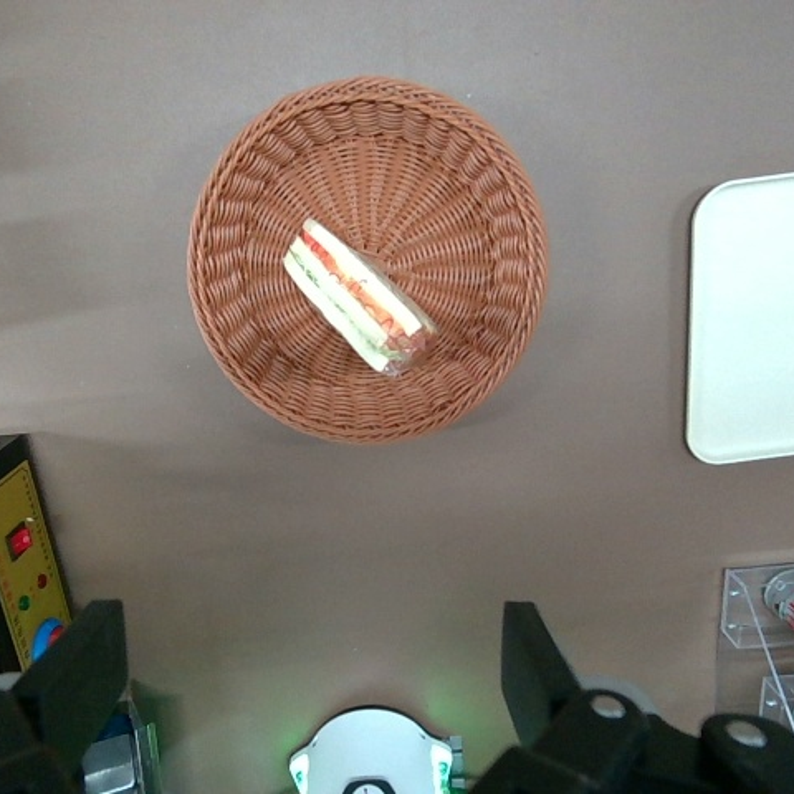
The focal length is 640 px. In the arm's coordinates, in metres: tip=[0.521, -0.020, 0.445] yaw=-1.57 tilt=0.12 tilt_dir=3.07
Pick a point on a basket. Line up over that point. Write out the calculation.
Basket: at (470, 164)
Going straight down, the gripper lands at: (351, 350)
Gap right in the picture ≈ 0.097 m
Gap up in the picture ≈ 0.135 m
Picture right, in the arm's axes = (cos(yaw), sin(yaw)) = (cos(-1.57), sin(-1.57)) = (0.001, -1.000)
Picture up, in the arm's axes = (-sin(yaw), cos(yaw)) = (1.000, 0.001)
Move = gap right · picture right + gap up · picture up = 0.097 · (0.001, -1.000) + 0.135 · (1.000, 0.001) = (0.135, -0.097) m
Target = tip + move = (0.521, -0.020) + (0.135, -0.097) = (0.656, -0.117) m
Distance to move = √(0.135² + (-0.097)²) = 0.166 m
Lined up before moving (within 0.02 m)? 0.166 ≥ 0.02, so no
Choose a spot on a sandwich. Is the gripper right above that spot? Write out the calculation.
Sandwich: at (358, 296)
Going straight down, the gripper lands at: (351, 350)
Gap right in the picture ≈ 0.006 m
Gap up in the picture ≈ 0.037 m
Picture right, in the arm's axes = (cos(yaw), sin(yaw)) = (cos(-1.57), sin(-1.57)) = (0.001, -1.000)
Picture up, in the arm's axes = (-sin(yaw), cos(yaw)) = (1.000, 0.001)
Move = gap right · picture right + gap up · picture up = 0.006 · (0.001, -1.000) + 0.037 · (1.000, 0.001) = (0.037, -0.006) m
Target = tip + move = (0.521, -0.020) + (0.037, -0.006) = (0.558, -0.026) m
Distance to move = √(0.037² + (-0.006)²) = 0.037 m
Lined up (within 0.02 m)? 0.037 ≥ 0.02, so no
